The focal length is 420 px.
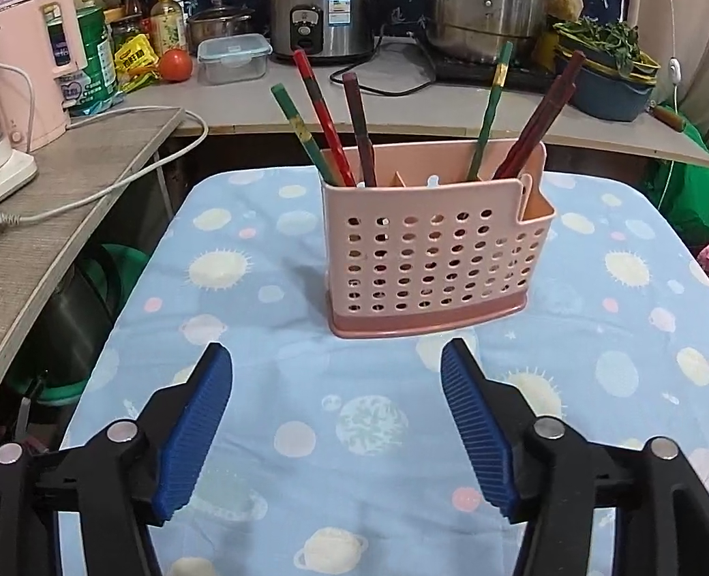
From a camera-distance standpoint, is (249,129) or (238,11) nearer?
(249,129)

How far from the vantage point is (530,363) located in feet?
1.070

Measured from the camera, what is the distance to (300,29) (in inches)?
28.78

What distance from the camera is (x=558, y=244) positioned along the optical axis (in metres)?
0.438

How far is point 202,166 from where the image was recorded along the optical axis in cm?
70.1

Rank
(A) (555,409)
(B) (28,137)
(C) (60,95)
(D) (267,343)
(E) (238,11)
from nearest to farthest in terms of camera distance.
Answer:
(A) (555,409) → (D) (267,343) → (B) (28,137) → (C) (60,95) → (E) (238,11)

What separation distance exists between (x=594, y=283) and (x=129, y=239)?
732mm

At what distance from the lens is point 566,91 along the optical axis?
0.719 feet

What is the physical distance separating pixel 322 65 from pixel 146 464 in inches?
35.24

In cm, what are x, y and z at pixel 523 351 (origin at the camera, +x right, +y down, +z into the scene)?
(14.4, 5.7, 33.6)

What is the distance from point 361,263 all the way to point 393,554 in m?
0.204

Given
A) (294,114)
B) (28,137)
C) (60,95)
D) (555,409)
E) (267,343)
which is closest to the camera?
(294,114)

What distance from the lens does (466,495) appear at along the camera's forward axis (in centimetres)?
25.4

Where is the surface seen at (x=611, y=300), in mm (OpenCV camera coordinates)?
(263, 20, 373)

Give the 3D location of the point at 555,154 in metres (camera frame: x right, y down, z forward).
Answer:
(0.392, -0.245, 0.711)

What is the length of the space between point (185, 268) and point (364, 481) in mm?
281

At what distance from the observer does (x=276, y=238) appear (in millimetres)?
450

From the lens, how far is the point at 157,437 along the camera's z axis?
7.4 cm

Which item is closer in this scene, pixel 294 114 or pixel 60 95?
pixel 294 114

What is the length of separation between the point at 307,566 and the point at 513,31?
34.38 inches

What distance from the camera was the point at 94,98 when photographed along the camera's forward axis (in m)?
0.611

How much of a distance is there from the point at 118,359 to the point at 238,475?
15.5 cm

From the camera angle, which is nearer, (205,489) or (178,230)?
(205,489)
